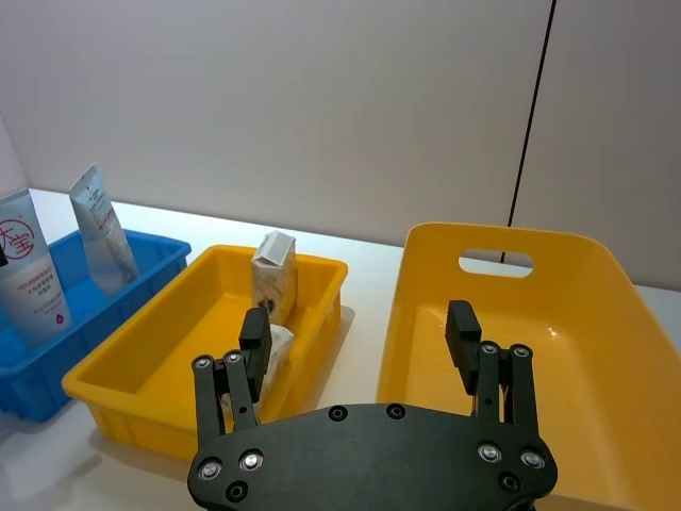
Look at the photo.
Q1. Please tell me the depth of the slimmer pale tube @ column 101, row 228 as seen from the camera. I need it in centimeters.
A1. 45.0 cm, roughly.

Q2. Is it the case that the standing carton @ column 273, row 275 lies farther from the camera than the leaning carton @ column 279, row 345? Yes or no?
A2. yes

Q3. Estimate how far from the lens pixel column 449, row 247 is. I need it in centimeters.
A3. Roughly 47.6 cm from the viewpoint.

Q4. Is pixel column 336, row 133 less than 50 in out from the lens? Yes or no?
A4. yes

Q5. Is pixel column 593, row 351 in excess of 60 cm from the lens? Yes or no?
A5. no

